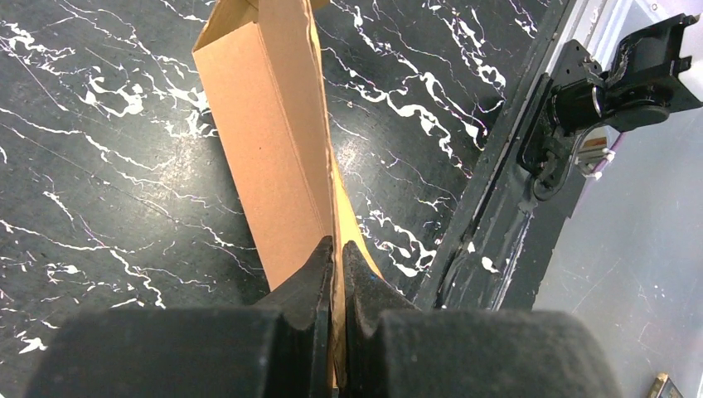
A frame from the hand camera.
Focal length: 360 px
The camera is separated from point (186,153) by 299 mm.
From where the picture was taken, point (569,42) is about 477 mm away.
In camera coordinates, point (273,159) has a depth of 228 mm.
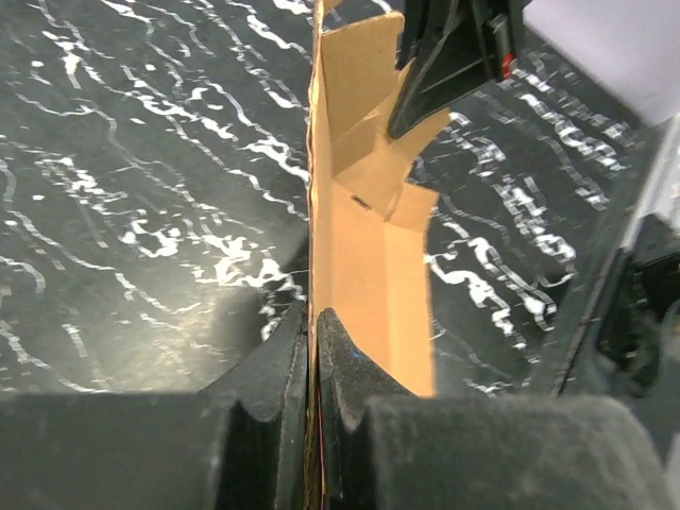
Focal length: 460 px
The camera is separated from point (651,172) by 583 mm.
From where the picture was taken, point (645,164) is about 588 mm away.
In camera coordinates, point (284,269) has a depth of 382 mm.
